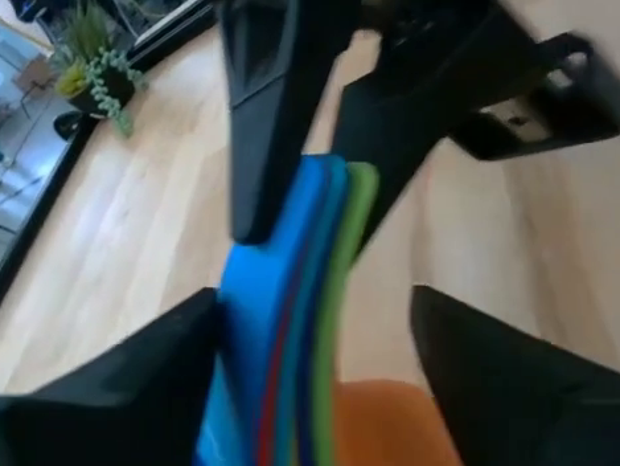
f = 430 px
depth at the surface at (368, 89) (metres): 0.126
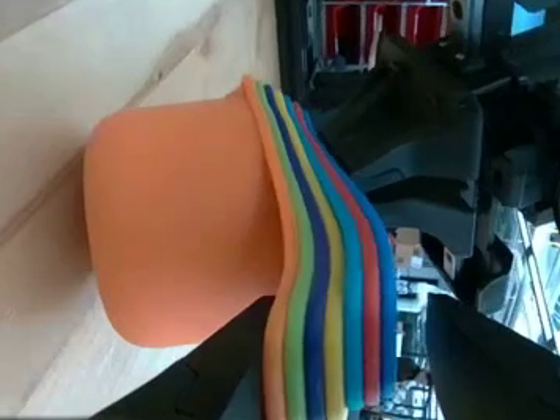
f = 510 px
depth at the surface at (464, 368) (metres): 0.083
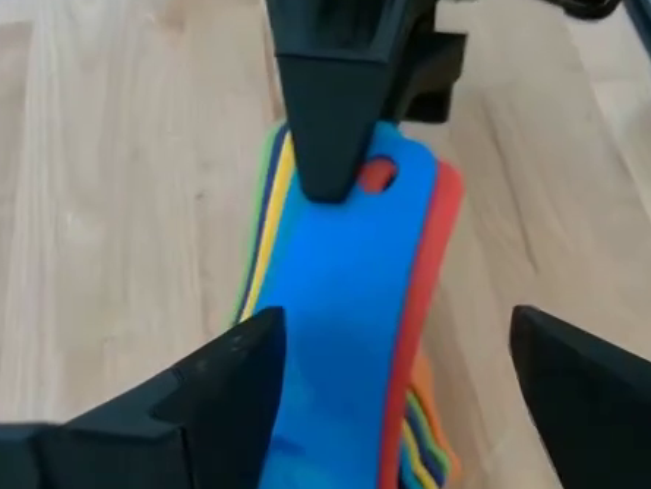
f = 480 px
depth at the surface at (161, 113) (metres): 0.275
